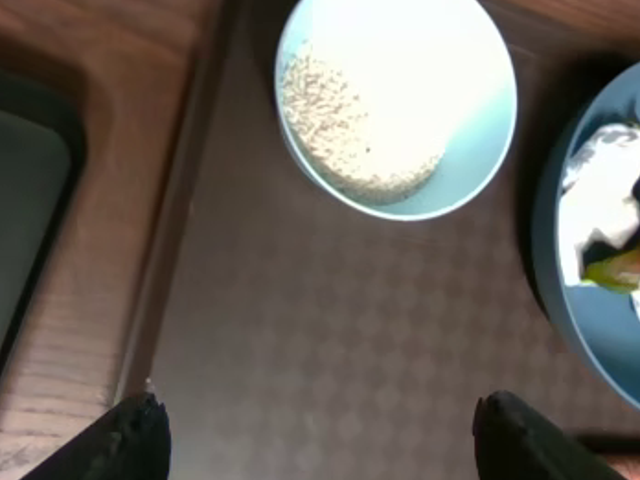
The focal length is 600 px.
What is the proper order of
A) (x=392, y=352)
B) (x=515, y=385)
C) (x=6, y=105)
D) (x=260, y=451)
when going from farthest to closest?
1. (x=515, y=385)
2. (x=392, y=352)
3. (x=260, y=451)
4. (x=6, y=105)

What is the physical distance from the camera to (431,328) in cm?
32.2

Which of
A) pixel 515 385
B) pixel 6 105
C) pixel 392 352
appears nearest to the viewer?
pixel 6 105

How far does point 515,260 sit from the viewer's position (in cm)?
33.9

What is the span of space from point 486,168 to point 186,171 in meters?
0.143

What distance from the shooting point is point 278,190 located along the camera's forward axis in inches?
11.74

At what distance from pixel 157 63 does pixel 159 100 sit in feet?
0.059

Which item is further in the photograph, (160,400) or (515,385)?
(515,385)

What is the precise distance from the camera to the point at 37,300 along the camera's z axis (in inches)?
10.46

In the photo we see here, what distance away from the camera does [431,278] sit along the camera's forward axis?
32.3 cm

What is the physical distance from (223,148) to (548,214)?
0.547 feet

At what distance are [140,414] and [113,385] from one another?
8.13 inches

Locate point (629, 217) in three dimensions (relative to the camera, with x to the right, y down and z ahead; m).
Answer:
(0.174, -0.013, 0.334)

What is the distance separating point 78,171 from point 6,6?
3.23 inches

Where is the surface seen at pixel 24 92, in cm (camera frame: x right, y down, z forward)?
(-13.3, -6.6, 26.3)

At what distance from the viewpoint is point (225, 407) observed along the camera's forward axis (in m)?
0.288

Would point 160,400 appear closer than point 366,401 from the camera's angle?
Yes

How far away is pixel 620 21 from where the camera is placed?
37.1 cm

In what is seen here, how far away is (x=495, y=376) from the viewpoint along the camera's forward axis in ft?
1.093

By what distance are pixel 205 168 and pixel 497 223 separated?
0.539 feet

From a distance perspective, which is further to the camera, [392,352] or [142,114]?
[392,352]

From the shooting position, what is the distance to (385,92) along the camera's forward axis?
0.306 m

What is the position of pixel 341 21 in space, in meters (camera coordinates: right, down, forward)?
(0.010, -0.109, 0.292)
